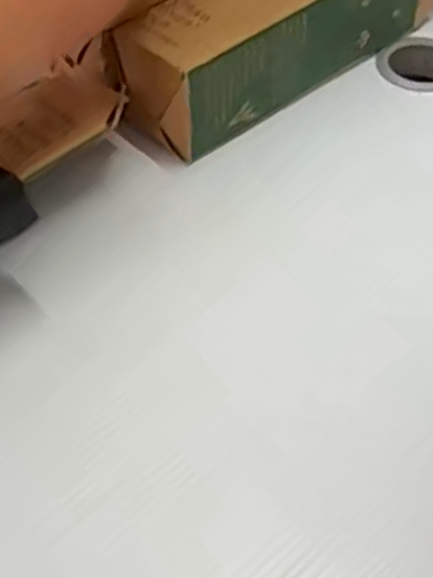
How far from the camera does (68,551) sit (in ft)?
1.307

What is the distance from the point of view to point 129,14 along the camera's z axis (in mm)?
451

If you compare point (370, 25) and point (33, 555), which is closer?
point (33, 555)

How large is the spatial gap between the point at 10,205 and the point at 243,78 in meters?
0.179

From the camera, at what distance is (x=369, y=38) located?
52.6 cm

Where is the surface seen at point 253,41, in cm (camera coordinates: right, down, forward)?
(2.0, -14.1, 44.8)

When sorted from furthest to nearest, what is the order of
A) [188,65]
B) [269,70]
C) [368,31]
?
[368,31]
[269,70]
[188,65]

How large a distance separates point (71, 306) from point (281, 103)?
196 mm

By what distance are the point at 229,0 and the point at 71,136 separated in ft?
0.452

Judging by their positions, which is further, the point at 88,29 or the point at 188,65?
the point at 188,65

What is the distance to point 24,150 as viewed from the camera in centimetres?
40.0

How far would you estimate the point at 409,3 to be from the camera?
0.540 m

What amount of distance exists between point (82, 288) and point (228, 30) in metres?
0.172

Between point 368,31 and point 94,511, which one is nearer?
point 94,511

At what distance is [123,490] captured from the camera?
1.352 feet

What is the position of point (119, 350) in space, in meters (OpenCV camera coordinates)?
(-0.054, 0.035, 0.422)

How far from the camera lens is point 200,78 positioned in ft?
1.423

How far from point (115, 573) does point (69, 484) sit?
54mm

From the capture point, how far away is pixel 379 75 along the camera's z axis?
0.543 meters

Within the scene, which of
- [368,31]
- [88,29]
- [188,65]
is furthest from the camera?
[368,31]

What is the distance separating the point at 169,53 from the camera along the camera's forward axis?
435 millimetres

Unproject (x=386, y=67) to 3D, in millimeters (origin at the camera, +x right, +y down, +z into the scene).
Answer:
(116, -151, 544)

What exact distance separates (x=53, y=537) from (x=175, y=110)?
0.810 feet
